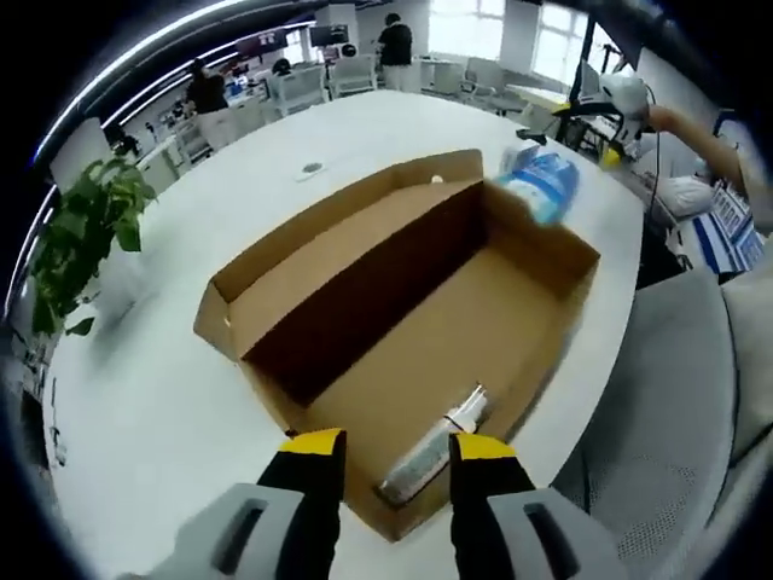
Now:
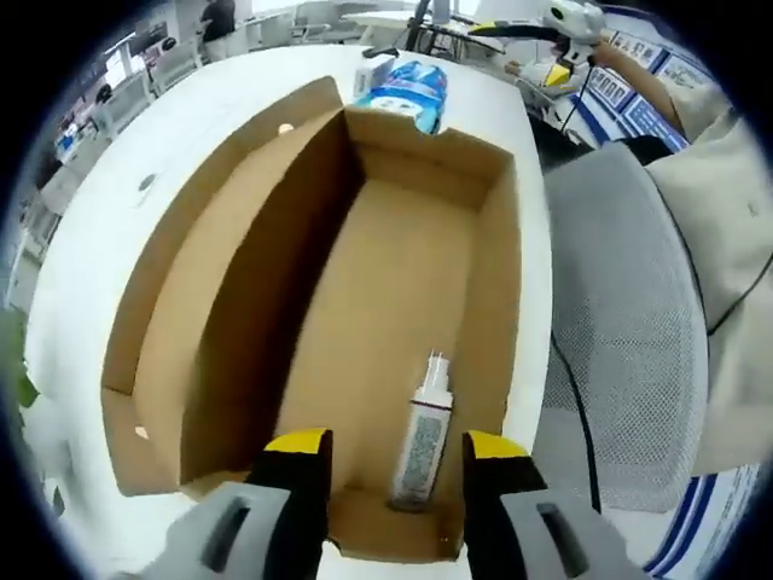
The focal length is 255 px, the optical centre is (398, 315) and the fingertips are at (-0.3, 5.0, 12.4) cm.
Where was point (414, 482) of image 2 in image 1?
[406, 477]
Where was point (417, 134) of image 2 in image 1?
[533, 221]
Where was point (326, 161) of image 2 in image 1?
[458, 217]
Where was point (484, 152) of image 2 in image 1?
[580, 250]
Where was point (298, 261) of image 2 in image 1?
[407, 285]
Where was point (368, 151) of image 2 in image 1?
[493, 221]
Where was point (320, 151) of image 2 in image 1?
[455, 208]
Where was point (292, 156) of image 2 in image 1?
[433, 204]
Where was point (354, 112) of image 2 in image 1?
[491, 186]
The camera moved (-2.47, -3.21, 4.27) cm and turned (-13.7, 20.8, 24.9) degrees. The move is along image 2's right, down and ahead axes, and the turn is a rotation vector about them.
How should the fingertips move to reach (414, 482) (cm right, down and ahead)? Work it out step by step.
Match in image 1: (406, 477)
Lens distortion: too large to triangulate
Estimated depth ≈ 14.6 cm
Right of the camera ≈ 1.1 cm
Down from the camera ≈ 11.4 cm
Offset = (right, down, depth) − fingertips = (1.1, 11.4, 14.6) − (-0.3, 5.0, 12.4) = (1.4, 6.4, 2.2) cm
If I closed now, would that point be between the fingertips? no
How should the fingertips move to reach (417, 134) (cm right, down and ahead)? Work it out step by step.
Match in image 1: (533, 221)
Lens distortion: too large to triangulate
Estimated depth ≈ 17.4 cm
Right of the camera ≈ 1.6 cm
Down from the camera ≈ -15.1 cm
Offset = (right, down, depth) − fingertips = (1.6, -15.1, 17.4) − (-0.3, 5.0, 12.4) = (1.9, -20.1, 5.0) cm
If I closed now, would that point be between the fingertips? no
